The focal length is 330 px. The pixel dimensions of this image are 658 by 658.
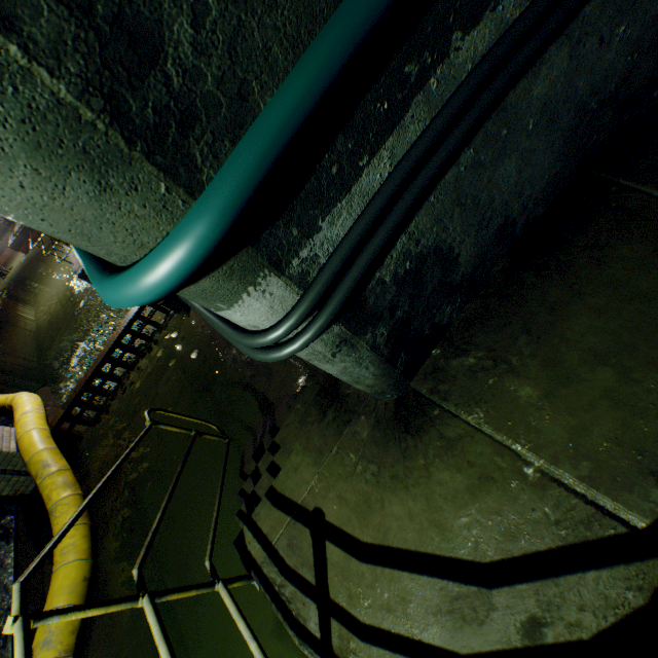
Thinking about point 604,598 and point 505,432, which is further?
point 505,432

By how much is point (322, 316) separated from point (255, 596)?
10.7 feet

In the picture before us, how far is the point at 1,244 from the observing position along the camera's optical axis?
34531mm

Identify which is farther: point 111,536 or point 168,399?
point 168,399

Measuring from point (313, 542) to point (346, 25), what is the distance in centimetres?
238

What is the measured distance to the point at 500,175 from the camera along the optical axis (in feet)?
5.51

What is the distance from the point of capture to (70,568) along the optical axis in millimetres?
3945

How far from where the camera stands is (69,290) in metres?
30.4

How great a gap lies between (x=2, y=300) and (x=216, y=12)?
134 feet

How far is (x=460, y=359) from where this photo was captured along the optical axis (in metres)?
1.99

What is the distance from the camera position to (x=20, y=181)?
25.9 inches

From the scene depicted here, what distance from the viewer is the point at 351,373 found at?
67.9 inches

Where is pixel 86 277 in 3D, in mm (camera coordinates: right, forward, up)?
(-8256, 11219, 1770)

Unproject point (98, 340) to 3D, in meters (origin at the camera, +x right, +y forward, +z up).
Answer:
(-15.62, 22.27, -0.80)

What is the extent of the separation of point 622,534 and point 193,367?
16.3 ft

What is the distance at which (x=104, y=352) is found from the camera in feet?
18.6

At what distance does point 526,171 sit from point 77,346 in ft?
94.9

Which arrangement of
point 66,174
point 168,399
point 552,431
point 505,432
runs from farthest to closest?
point 168,399
point 505,432
point 552,431
point 66,174

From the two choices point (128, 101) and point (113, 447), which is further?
point (113, 447)

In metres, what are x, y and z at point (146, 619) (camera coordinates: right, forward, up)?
(-1.96, 3.54, -3.12)

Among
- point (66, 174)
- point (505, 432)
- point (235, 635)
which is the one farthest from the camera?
point (235, 635)

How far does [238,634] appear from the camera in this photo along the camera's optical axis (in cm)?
305

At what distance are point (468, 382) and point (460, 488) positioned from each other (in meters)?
0.57
